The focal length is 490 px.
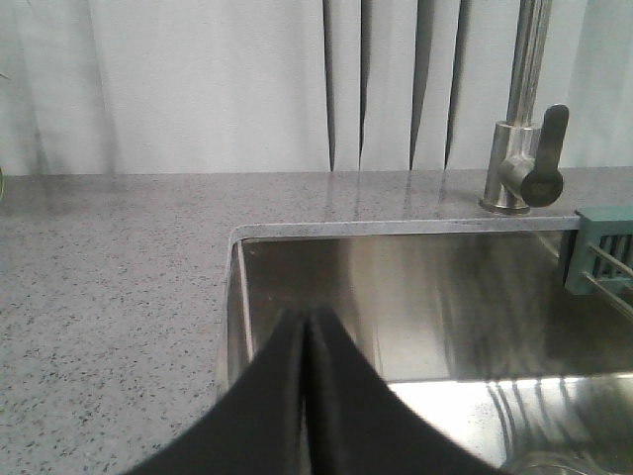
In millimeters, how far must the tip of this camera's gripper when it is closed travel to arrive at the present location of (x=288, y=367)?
33

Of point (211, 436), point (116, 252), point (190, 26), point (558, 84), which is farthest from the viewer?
point (558, 84)

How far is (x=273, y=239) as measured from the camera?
1.649ft

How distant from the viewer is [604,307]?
555 mm

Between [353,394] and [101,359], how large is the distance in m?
0.27

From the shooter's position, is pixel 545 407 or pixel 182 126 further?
pixel 182 126

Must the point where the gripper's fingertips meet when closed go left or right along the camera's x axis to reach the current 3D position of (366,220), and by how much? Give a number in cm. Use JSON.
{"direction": "right", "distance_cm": 6.3}

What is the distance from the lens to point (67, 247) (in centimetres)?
44.5

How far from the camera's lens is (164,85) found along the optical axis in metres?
0.61

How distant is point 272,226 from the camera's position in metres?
0.50

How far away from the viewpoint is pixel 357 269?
519 millimetres

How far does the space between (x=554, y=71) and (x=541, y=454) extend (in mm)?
451

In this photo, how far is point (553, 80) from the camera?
2.090ft

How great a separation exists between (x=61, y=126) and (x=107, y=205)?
14.7cm

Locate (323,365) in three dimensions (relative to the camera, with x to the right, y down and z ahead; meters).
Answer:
(0.003, 0.027, 0.088)

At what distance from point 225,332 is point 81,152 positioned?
40.6 cm

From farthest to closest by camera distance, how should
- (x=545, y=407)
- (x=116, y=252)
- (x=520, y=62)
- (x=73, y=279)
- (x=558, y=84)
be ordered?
(x=558, y=84), (x=545, y=407), (x=520, y=62), (x=116, y=252), (x=73, y=279)

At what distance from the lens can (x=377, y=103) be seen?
63.7cm

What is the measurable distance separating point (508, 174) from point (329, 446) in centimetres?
49.2

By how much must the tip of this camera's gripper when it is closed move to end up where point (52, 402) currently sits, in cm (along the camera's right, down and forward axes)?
(-13.8, 7.0, 14.9)

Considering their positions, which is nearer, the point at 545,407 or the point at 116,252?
the point at 116,252

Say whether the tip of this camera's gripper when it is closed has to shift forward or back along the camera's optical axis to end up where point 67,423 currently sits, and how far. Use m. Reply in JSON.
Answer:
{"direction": "forward", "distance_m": 0.135}

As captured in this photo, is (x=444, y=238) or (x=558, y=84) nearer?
(x=444, y=238)

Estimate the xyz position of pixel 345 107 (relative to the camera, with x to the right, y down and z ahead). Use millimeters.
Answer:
(52, -143, 637)

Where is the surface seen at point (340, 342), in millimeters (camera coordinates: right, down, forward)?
(7, 24, 96)

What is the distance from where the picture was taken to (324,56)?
62.0 cm

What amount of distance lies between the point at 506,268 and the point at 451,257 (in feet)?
0.21
